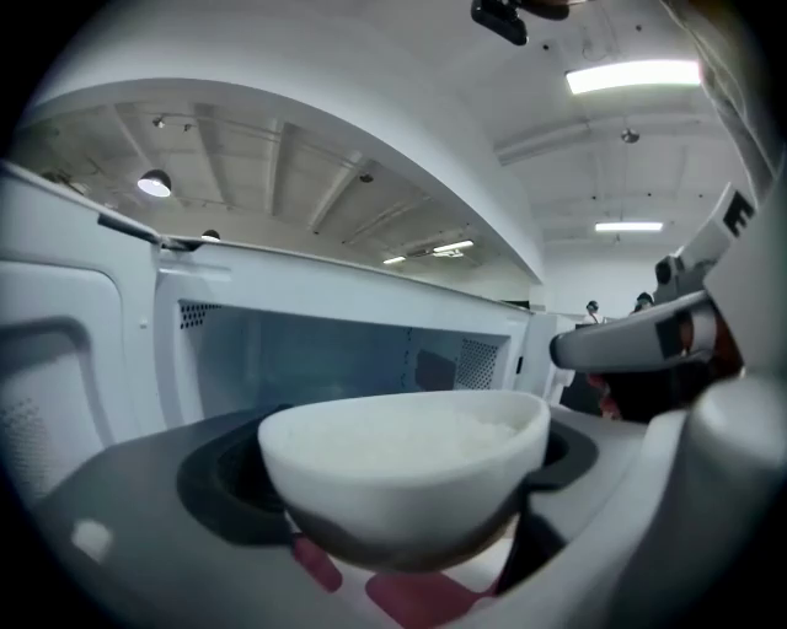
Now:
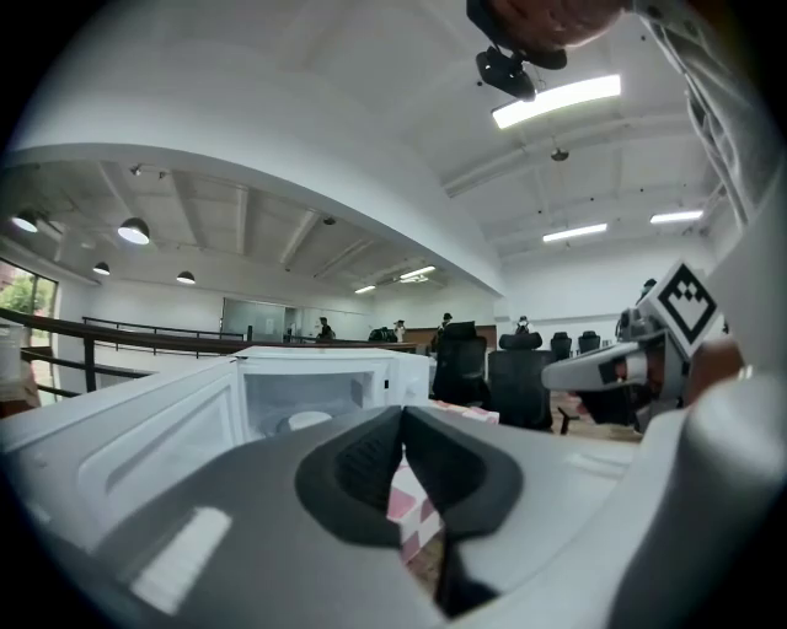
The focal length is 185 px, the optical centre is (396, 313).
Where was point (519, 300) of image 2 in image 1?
[557, 290]
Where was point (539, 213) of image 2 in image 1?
[593, 199]
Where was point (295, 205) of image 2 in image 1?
[329, 159]
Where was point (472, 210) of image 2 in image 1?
[523, 184]
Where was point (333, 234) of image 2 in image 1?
[368, 196]
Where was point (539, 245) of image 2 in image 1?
[587, 234]
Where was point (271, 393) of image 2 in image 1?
[279, 362]
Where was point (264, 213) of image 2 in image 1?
[295, 170]
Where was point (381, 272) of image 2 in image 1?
[413, 243]
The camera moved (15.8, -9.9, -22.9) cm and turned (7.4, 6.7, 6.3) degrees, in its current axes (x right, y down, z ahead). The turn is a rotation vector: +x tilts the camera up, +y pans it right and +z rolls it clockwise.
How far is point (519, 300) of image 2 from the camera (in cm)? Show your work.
In image 1: (557, 290)
Lens distortion: too large to triangulate
Estimated depth ≈ 430.7 cm
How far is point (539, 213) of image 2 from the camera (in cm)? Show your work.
In image 1: (593, 199)
Lens distortion: too large to triangulate
Estimated depth ≈ 296.4 cm
